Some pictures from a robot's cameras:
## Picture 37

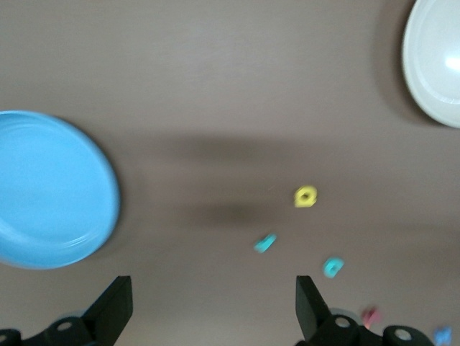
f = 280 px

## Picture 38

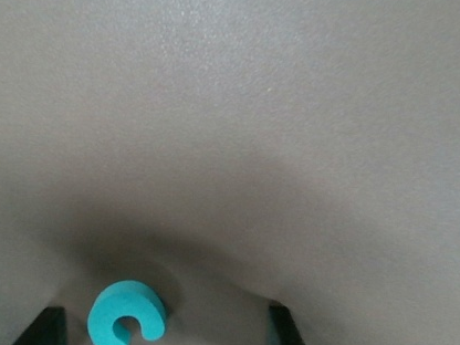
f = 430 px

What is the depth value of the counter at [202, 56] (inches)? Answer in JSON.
{"answer_in": 5.2}

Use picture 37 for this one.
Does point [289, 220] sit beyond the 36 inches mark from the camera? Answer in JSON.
{"answer": false}

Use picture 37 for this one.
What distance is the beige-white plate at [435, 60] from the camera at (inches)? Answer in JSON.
{"answer_in": 12.8}

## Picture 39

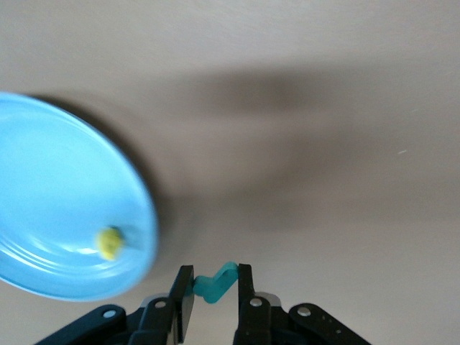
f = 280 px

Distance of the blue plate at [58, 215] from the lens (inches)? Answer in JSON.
{"answer_in": 9.9}

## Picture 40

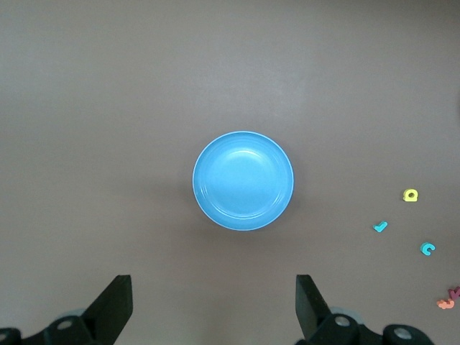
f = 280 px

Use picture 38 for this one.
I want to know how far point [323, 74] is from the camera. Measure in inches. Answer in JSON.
{"answer_in": 5.4}

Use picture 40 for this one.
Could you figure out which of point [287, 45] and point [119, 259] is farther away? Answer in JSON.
{"answer": "point [119, 259]"}

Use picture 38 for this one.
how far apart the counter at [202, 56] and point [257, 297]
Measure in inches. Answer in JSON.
{"answer_in": 3.2}

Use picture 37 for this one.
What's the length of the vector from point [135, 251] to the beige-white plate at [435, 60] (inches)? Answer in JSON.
{"answer_in": 17.7}

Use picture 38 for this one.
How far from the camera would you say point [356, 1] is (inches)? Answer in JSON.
{"answer_in": 5.3}

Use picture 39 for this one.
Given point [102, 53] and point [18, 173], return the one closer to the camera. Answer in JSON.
{"answer": "point [102, 53]"}

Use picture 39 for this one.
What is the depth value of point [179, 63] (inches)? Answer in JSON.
{"answer_in": 7.6}

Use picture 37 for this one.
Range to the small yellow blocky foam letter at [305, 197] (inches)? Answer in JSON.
{"answer_in": 14.9}

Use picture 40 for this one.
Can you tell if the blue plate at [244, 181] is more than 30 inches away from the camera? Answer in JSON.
{"answer": false}

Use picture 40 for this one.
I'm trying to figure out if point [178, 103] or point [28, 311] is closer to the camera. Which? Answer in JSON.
{"answer": "point [178, 103]"}

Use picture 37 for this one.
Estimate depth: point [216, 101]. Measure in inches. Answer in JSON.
{"answer_in": 13.3}

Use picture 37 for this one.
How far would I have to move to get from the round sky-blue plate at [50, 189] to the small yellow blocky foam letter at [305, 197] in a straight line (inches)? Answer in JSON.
{"answer_in": 13.1}

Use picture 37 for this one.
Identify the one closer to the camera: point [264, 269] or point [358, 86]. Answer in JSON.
{"answer": "point [358, 86]"}

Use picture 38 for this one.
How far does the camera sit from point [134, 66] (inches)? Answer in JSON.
{"answer_in": 5.1}

